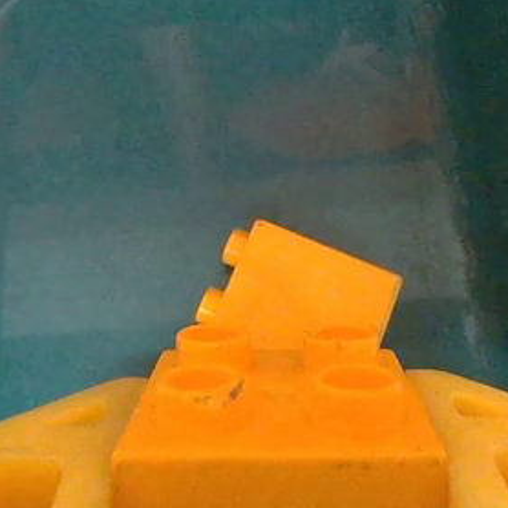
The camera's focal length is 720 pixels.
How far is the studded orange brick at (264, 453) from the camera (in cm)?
6.3
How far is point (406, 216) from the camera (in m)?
0.193
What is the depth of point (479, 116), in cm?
18.9
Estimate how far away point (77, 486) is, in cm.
6.4
